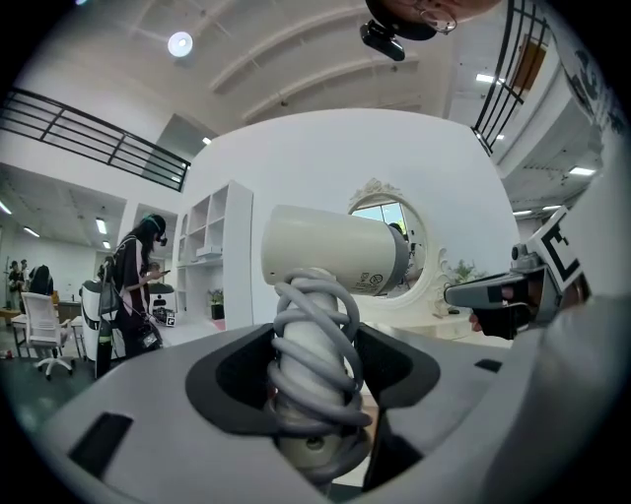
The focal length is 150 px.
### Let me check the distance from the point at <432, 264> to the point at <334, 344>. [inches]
approximately 30.9 inches

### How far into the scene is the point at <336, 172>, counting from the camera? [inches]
approximately 37.0 inches

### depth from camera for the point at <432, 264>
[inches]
approximately 24.7 inches

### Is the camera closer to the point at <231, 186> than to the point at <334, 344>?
no

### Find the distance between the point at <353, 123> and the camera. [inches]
approximately 37.8 inches

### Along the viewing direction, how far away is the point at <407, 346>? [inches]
approximately 2.6 inches

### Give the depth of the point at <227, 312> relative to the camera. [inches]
approximately 34.9 inches

